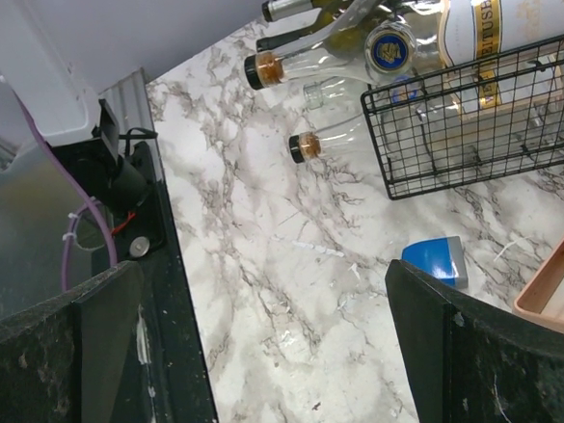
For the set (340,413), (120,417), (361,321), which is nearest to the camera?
(340,413)

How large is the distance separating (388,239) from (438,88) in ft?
0.513

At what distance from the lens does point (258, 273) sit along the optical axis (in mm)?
448

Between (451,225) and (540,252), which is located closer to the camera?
(540,252)

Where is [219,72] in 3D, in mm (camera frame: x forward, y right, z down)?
(655, -98, -217)

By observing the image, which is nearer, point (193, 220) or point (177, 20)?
point (193, 220)

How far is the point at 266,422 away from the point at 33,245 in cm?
45.2

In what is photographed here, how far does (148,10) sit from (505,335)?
28.89 inches

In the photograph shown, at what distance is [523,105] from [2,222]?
0.738 metres

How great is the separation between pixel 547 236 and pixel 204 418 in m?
0.350

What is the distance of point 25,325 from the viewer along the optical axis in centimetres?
8.7

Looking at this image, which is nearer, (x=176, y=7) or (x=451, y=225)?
(x=451, y=225)

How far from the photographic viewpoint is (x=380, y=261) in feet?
1.325

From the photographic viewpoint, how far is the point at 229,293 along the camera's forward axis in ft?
1.470

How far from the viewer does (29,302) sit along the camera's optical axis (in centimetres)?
55.5

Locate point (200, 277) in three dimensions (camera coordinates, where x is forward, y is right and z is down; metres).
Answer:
(0.473, -0.093, 0.074)

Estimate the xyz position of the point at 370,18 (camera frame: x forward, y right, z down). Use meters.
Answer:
(0.304, 0.064, -0.140)

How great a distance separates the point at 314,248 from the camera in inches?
17.23

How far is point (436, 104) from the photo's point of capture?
1.067 feet

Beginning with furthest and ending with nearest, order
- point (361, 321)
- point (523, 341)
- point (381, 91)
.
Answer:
point (361, 321)
point (381, 91)
point (523, 341)

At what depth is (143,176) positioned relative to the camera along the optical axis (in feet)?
1.925

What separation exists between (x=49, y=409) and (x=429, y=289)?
94mm

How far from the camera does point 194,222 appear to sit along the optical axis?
518mm
